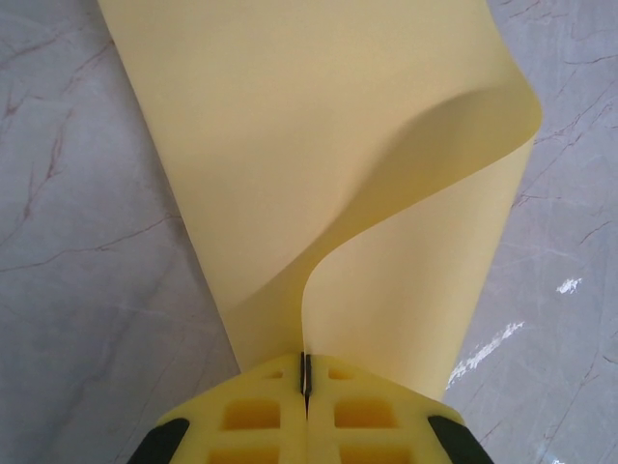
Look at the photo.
Q: Depth-wise, which is further back, the point at (x=59, y=143) or the point at (x=294, y=320)?
A: point at (x=294, y=320)
Q: Would you say the point at (x=423, y=238) is behind the point at (x=448, y=420), depth-wise, from the camera's view? (yes/no)
A: Yes
Q: Please report the distance between the lens and the point at (x=102, y=289). Answer in centimeters. Leave out the unit.
A: 7.6
Q: Estimate the distance between the camera and the point at (x=75, y=43). Answer in centimeters. Leave out the unit.
A: 7.0
Q: The point at (x=164, y=29): less than 3.5 centimeters from camera? (yes/no)
A: No
Q: Taking depth into account, what's the distance between the point at (x=75, y=43) and the point at (x=448, y=420)? Answer in centimeters. Leave out the unit.
A: 9.4
Q: How much distance lies between the point at (x=102, y=289) and the point at (x=59, y=143), point to point? Answer in centimeters. Leave out the unit.
A: 2.9
